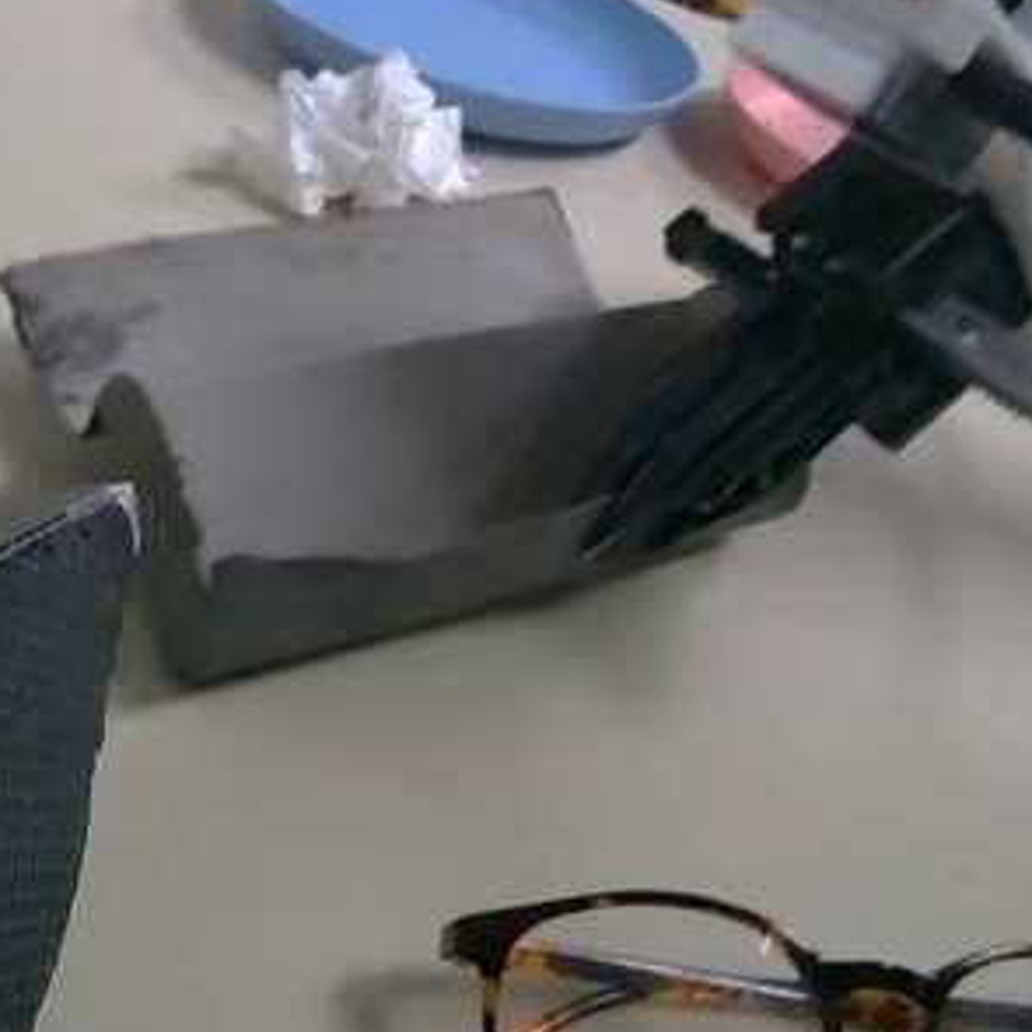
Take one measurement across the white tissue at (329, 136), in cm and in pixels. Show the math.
Physical size ≈ 7.6 cm
Opposite edges: (234, 147), (460, 123)
Apparent size = sqrt((460 - 234)^2 + (147 - 123)^2) = 227 px
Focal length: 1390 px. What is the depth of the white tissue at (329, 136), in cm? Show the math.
Distance = focal length * physical size / apparent size = 1390 * 7.6 / 227 = 46.5 cm
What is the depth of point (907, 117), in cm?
26.2
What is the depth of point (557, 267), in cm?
36.5
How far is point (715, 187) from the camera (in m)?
0.539
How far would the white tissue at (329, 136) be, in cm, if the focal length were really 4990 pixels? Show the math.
Distance = focal length * physical size / apparent size = 4990 * 7.6 / 227 = 167.1 cm
